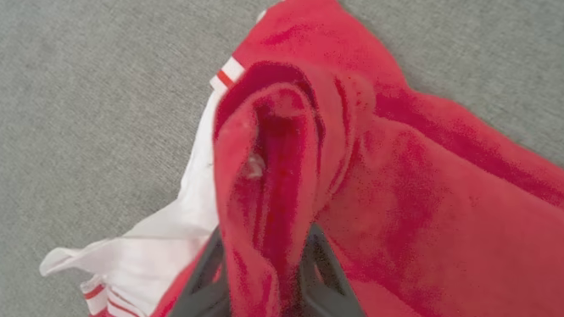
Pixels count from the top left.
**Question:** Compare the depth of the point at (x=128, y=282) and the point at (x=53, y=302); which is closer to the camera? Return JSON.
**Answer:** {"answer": "point at (x=128, y=282)"}

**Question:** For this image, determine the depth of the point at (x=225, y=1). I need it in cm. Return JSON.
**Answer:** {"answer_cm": 22.6}

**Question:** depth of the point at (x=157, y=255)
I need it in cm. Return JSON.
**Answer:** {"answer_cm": 15.5}

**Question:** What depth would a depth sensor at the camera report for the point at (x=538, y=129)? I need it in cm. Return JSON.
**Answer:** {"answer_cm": 16.1}

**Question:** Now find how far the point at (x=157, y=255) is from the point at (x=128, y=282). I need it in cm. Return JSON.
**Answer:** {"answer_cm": 1.7}

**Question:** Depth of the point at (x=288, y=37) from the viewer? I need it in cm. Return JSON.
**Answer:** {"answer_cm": 18.4}

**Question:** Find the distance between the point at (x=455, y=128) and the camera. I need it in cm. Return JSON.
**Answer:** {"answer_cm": 16.3}

